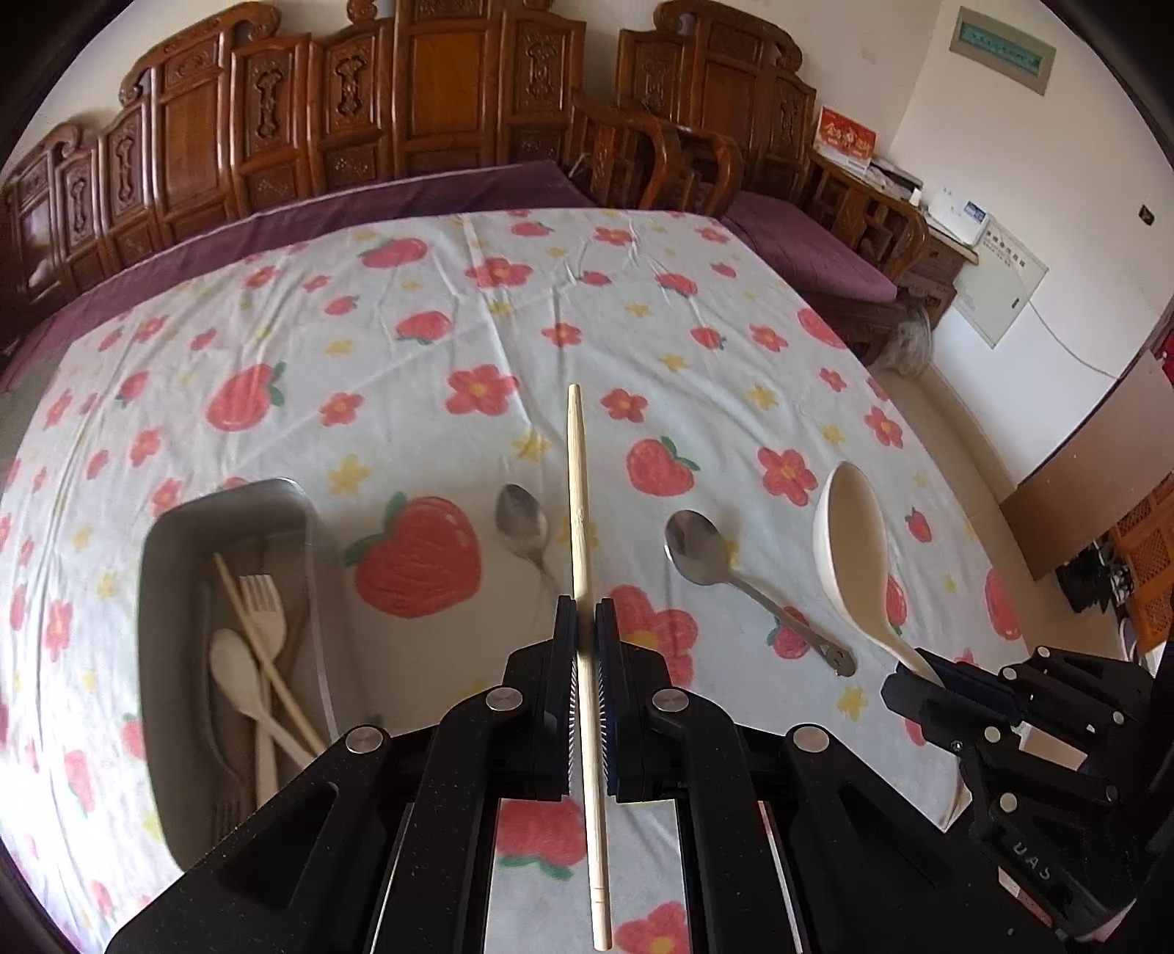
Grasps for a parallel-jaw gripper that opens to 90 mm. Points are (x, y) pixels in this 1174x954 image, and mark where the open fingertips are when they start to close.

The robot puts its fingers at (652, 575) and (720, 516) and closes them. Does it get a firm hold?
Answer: Yes

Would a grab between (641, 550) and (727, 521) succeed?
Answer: Yes

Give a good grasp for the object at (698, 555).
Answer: [[652, 599], [716, 502]]

